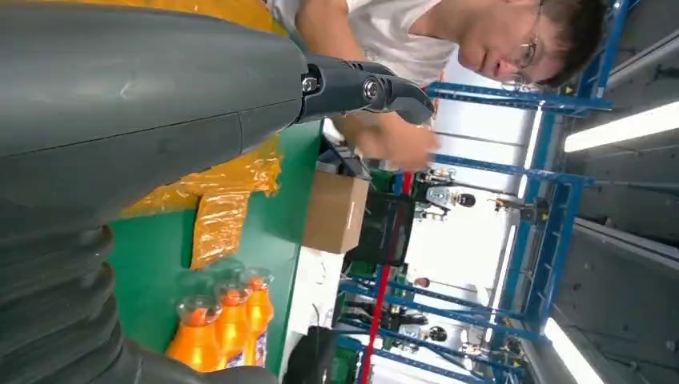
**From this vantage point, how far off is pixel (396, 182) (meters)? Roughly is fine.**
2.4 m

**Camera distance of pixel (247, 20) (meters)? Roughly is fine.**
0.5 m

